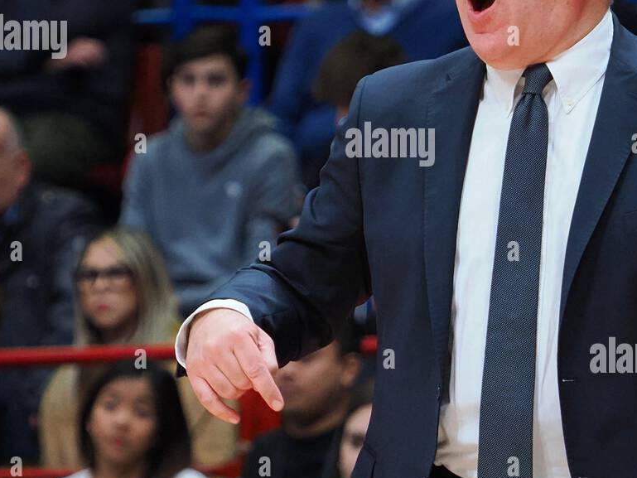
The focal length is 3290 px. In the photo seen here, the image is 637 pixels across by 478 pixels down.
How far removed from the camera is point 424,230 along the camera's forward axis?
3.74 meters

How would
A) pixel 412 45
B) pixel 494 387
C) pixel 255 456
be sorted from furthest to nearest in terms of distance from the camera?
pixel 412 45
pixel 255 456
pixel 494 387

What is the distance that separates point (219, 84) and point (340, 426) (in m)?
1.96

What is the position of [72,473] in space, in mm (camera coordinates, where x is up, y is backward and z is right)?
(-521, -7348, -547)

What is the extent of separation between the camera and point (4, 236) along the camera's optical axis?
8.92 metres

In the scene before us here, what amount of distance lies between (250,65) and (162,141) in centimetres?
127

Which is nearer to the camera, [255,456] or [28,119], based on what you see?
[255,456]

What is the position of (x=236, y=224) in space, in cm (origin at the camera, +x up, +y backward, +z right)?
(4, -871, -22)

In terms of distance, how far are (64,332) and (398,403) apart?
475 centimetres

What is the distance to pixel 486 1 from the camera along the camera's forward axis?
392 centimetres

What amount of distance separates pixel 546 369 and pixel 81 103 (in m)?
6.25

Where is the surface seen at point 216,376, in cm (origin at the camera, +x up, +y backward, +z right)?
(-14, -346, -11)

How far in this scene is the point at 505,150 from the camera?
3.77 meters

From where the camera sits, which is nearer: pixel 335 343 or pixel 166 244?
pixel 335 343

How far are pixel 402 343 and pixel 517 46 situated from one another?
0.37 metres

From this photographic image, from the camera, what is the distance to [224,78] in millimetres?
8962

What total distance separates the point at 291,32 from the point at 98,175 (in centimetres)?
83

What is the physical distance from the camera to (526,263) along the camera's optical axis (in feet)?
12.0

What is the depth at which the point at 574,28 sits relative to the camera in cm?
388

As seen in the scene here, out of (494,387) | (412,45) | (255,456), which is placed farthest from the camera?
(412,45)

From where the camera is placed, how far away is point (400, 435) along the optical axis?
146 inches

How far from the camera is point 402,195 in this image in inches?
150

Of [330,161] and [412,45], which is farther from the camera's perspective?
[412,45]
